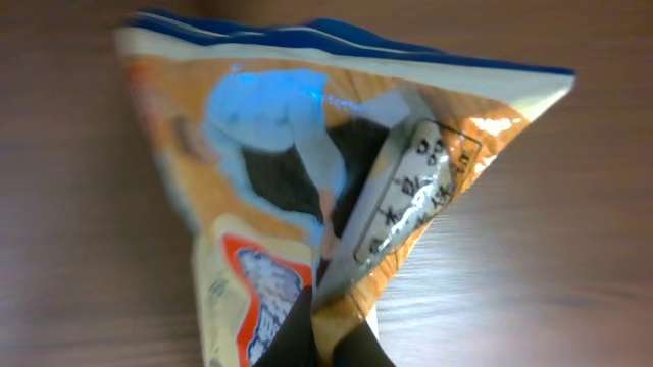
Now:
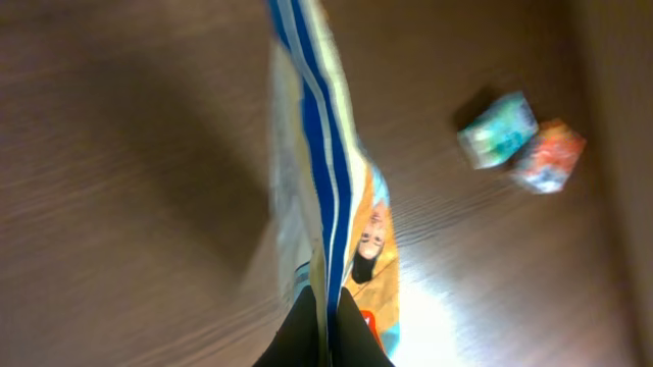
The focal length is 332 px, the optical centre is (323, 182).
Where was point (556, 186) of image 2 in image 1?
out of view
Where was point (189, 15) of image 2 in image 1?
out of view
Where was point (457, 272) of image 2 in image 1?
out of view
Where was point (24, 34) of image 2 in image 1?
out of view
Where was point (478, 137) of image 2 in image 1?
out of view
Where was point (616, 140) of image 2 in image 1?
out of view
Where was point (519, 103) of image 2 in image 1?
out of view
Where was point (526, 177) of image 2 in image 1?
out of view
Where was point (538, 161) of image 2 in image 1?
out of view
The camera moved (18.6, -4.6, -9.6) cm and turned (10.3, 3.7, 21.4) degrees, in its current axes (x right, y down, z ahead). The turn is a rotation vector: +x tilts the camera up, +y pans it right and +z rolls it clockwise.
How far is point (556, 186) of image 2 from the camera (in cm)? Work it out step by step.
In image 1: out of view, so can't triangulate
Estimated depth ≈ 39.3 cm
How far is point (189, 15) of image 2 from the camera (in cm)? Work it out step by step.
In image 1: out of view, so can't triangulate
Estimated depth ≈ 29.3 cm
